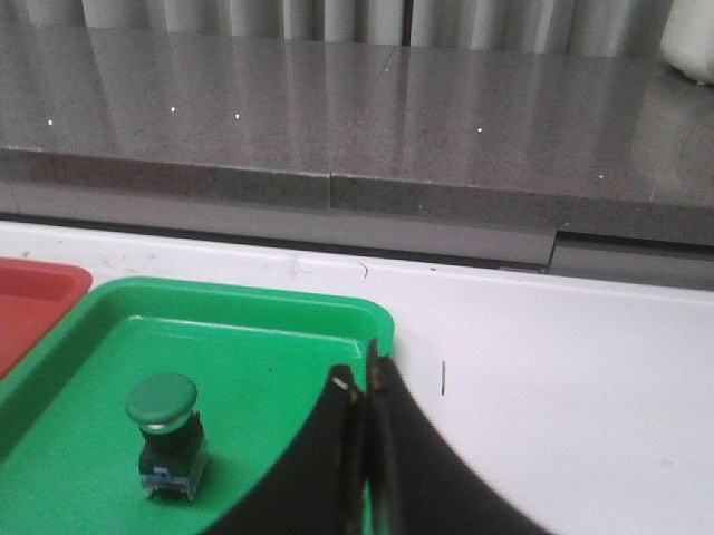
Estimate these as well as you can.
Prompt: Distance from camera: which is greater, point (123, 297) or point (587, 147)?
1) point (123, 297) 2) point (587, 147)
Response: 2

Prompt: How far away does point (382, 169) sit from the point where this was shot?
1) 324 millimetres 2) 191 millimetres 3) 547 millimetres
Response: 3

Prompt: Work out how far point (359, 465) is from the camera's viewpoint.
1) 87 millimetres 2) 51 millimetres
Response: 1

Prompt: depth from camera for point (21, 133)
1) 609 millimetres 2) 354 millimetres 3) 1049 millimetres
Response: 1

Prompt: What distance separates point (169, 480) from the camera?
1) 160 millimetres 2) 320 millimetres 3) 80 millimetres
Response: 2

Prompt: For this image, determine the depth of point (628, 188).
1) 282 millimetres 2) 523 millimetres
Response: 2

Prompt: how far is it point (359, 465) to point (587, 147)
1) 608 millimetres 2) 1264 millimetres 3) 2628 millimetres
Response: 1

